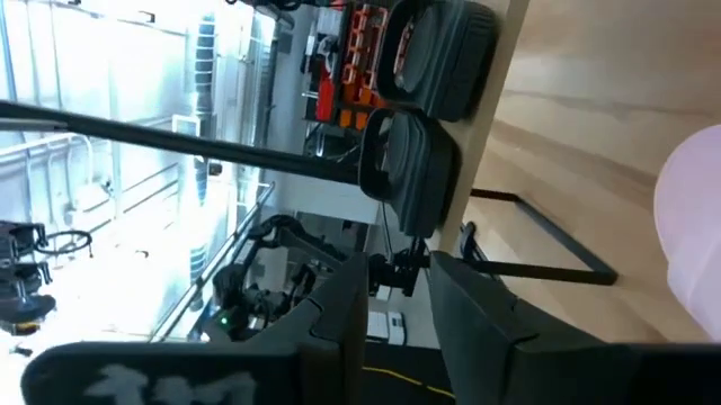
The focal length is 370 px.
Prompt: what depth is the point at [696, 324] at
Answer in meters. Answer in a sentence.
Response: The distance between the lens and the point at [696, 324] is 0.218 m.

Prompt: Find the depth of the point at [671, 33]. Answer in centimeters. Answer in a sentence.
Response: The distance from the camera to the point at [671, 33] is 27.6 cm.

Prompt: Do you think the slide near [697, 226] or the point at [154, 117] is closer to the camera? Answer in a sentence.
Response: Between the point at [154, 117] and the slide near [697, 226], the nearer to the camera turns out to be the slide near [697, 226].

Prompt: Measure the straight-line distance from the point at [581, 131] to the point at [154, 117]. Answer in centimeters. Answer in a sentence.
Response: The point at [581, 131] and the point at [154, 117] are 429.0 cm apart.

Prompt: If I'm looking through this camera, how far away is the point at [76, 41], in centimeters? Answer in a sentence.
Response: Relative to the camera, the point at [76, 41] sits at a depth of 279.5 cm.

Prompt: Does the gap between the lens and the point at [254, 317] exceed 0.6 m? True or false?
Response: true

